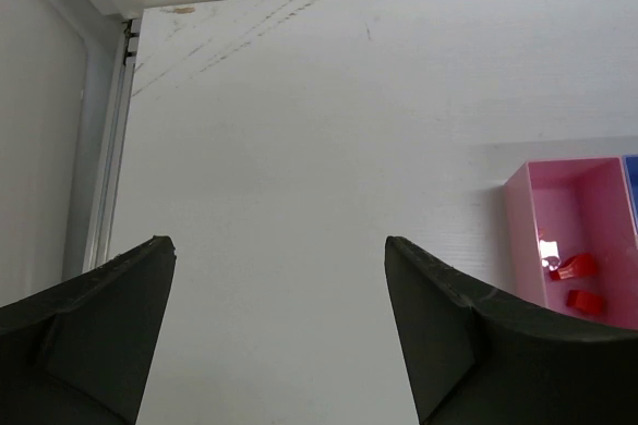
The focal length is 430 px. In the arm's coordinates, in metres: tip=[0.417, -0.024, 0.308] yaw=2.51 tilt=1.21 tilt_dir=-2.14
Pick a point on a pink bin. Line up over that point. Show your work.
Pink bin: at (568, 205)
Spot straight below the gripper: (336, 307)
Error right in the image ~ 0.228 m
Error up in the image ~ 0.091 m
Image right, in the arm's axes = (cos(yaw), sin(yaw)) = (cos(2.51), sin(2.51)) = (-0.807, 0.590)
Image up, in the arm's axes = (-sin(yaw), cos(yaw)) = (-0.590, -0.807)
Move = error right * image right + error up * image up = 0.228 * (-0.807, 0.590) + 0.091 * (-0.590, -0.807) = (-0.238, 0.061) m
Target = tip + move = (0.417, -0.024) + (-0.238, 0.061) = (0.179, 0.037) m
Distance to move = sqrt((-0.238)**2 + 0.061**2) = 0.246 m
Lined up before moving (within 0.02 m)? 0.246 >= 0.02, so no
